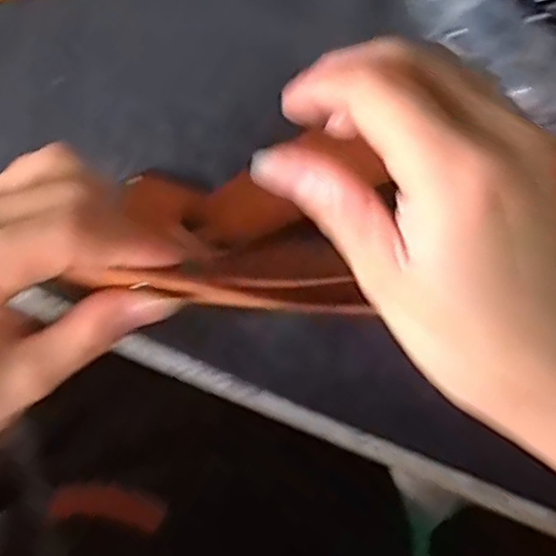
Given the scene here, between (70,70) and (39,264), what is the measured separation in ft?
0.581

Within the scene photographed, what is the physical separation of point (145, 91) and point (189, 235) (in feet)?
0.285

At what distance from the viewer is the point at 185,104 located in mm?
329

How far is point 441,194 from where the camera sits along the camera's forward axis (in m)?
0.172

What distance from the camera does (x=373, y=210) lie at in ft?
0.633

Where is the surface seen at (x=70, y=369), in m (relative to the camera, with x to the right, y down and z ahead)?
(-0.066, 0.028, 0.206)

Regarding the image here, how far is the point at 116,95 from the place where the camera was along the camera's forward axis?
323 mm

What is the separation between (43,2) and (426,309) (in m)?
0.263

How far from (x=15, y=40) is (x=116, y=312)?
197 mm

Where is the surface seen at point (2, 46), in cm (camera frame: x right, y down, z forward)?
(-14.8, -12.4, 32.0)

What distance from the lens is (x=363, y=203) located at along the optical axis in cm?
19.3

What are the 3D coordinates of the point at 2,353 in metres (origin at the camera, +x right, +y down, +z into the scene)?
(-0.084, 0.022, 0.194)

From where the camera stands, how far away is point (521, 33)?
0.926ft

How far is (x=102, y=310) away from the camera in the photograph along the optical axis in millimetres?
207

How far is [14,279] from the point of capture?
0.590 feet

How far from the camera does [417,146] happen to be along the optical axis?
0.173 m
